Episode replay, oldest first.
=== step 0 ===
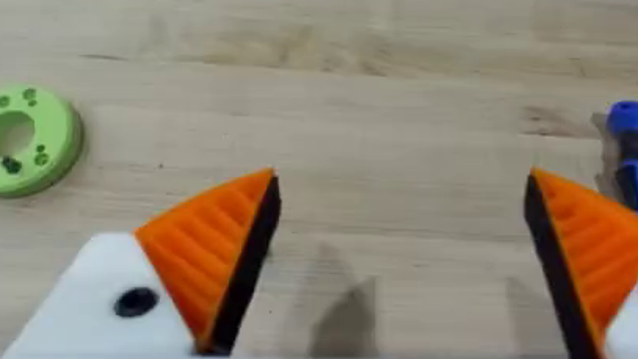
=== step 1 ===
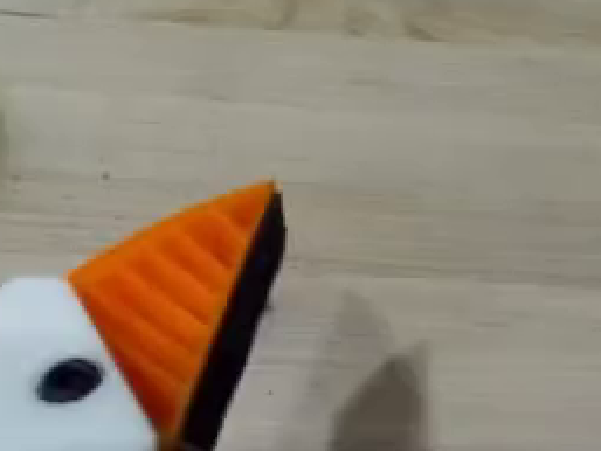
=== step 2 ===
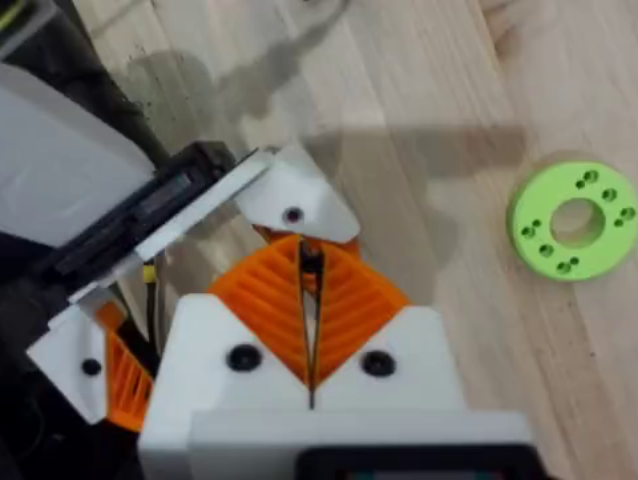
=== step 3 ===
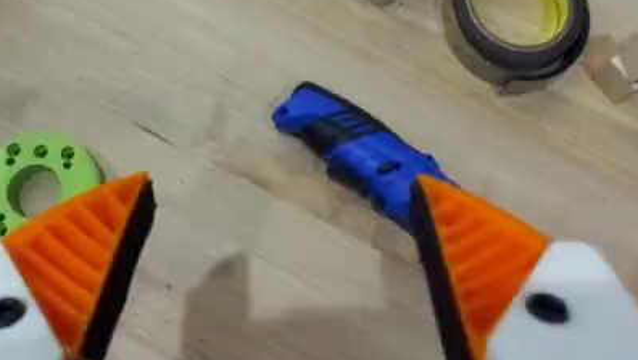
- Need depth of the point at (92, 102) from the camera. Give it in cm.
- about 43.6 cm
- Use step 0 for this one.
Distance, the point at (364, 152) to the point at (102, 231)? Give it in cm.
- about 20.2 cm
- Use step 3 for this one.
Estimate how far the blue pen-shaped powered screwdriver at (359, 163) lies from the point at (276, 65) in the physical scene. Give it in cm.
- about 11.1 cm
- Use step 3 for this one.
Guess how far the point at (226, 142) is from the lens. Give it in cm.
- about 44.2 cm
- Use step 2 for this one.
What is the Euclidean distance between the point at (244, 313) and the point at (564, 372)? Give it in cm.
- about 34.3 cm
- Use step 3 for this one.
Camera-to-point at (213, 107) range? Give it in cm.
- about 44.7 cm
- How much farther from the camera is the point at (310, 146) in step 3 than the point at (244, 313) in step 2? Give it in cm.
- 27.1 cm
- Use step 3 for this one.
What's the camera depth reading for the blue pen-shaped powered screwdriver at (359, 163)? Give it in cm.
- about 41.6 cm
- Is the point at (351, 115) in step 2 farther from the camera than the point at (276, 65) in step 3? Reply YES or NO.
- NO
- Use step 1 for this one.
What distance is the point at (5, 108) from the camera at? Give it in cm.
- about 48.2 cm
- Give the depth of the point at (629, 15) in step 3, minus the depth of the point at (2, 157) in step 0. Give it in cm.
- 7.6 cm
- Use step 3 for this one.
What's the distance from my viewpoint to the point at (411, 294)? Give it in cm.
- about 43.4 cm
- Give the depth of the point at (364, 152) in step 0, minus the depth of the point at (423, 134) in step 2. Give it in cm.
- 7.4 cm
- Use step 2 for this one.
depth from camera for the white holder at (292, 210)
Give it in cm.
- about 23.1 cm
